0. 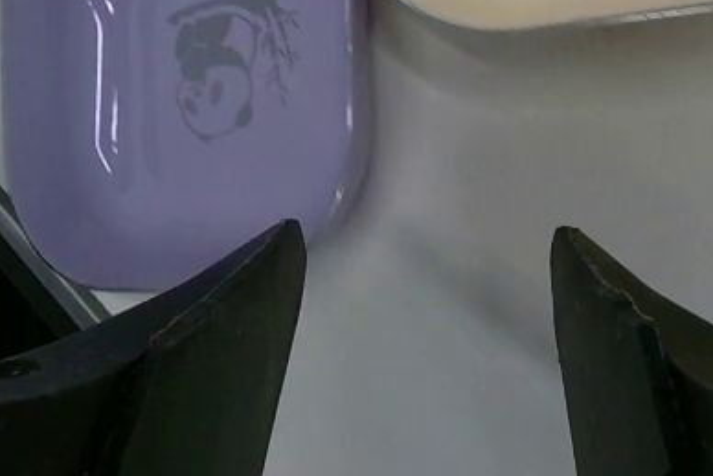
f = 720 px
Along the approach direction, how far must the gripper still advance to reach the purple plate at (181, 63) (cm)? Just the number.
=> 11.1
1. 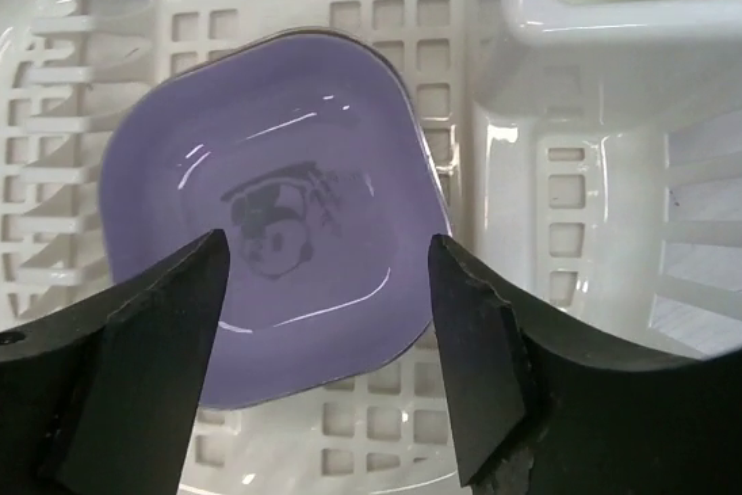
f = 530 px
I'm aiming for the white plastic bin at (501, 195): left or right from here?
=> right
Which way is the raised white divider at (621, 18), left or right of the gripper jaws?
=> right
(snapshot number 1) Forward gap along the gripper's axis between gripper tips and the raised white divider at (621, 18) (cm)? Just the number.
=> 4.9
